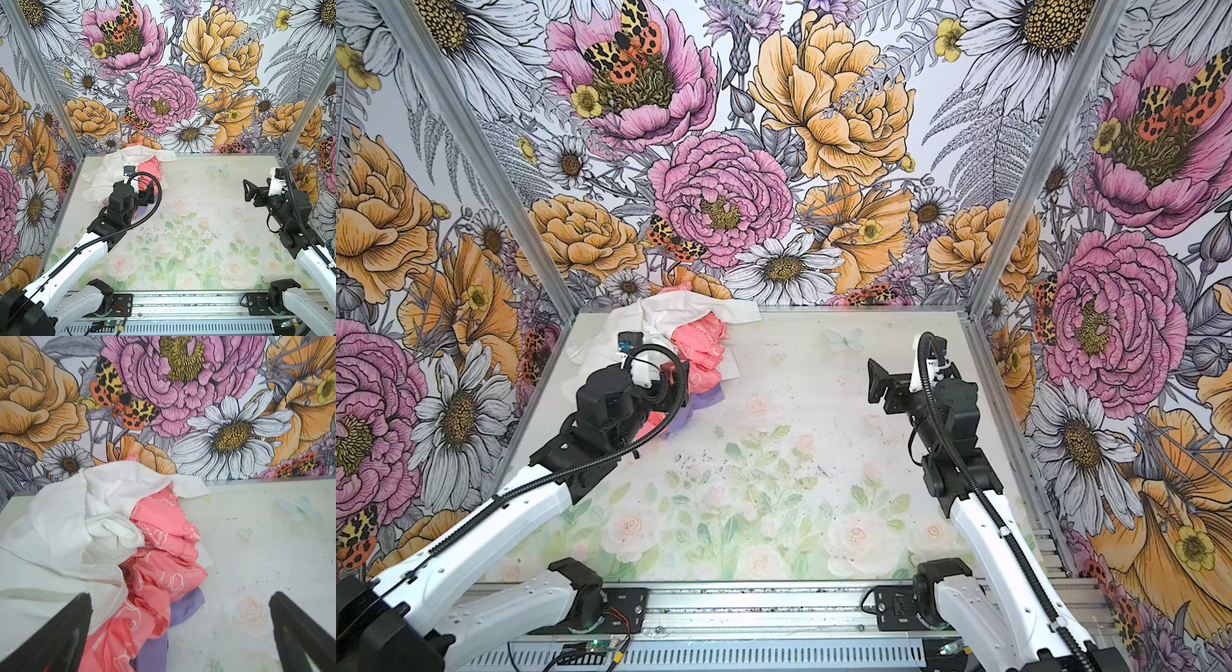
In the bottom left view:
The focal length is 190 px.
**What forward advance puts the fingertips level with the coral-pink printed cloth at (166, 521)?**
Approx. 19.4 cm

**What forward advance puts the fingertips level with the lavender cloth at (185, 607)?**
Approx. 14.7 cm

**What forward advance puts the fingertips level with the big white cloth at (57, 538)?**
Approx. 14.2 cm

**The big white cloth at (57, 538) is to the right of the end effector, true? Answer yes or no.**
No

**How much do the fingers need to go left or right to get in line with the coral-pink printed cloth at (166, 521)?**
Left: 2.1 cm

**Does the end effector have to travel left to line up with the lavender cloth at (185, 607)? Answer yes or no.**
No

